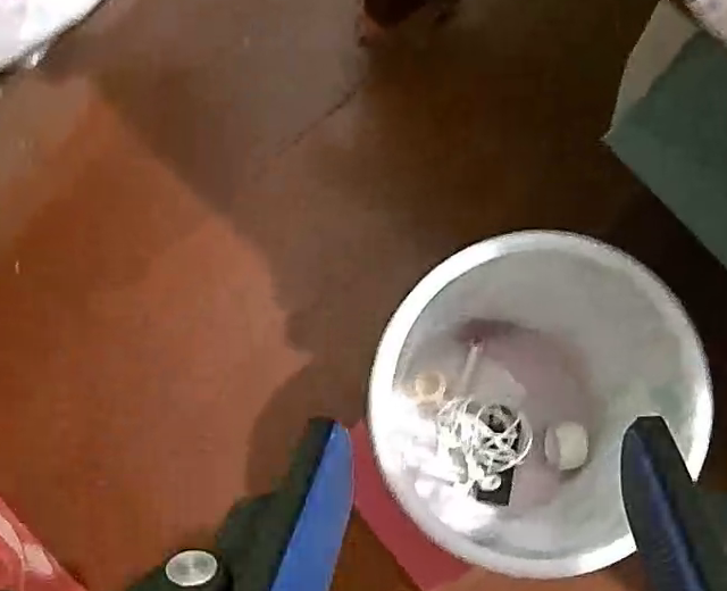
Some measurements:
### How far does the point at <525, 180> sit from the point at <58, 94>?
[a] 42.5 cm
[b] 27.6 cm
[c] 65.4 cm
[a]

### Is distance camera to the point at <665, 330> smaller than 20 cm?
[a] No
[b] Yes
[a]

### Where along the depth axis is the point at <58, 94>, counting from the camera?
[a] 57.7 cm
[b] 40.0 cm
[a]

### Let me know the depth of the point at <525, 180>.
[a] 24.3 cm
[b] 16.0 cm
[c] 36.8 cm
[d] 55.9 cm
[d]

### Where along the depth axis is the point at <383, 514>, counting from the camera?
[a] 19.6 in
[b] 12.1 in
[a]

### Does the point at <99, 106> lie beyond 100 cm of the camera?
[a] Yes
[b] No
[b]

